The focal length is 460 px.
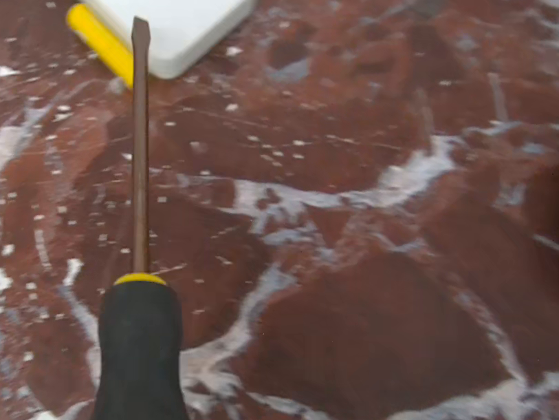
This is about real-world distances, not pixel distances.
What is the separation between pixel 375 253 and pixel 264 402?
0.067m

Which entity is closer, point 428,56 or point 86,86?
point 86,86

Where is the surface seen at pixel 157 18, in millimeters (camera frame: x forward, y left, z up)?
(188, 49, 71)

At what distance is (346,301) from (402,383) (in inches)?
1.24

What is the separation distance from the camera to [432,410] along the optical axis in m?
0.177

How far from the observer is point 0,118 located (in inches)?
6.96

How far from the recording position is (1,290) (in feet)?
0.506

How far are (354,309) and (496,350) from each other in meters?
0.048

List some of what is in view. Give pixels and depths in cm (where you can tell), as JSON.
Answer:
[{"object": "screwdriver", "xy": [139, 366]}, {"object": "loose yellow battery", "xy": [100, 41], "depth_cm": 18.9}, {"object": "table", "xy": [381, 317], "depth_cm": 18.4}]

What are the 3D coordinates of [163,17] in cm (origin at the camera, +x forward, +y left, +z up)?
(18.8, 4.7, 7.1)

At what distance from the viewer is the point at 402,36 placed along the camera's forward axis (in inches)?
8.92

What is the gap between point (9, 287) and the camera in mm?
155

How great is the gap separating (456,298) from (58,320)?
145mm

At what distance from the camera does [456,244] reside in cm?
20.0

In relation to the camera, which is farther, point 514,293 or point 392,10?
point 392,10

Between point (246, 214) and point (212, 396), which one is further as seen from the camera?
point (246, 214)

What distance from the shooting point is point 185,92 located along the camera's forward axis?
0.198 metres

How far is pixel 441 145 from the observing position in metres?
0.212
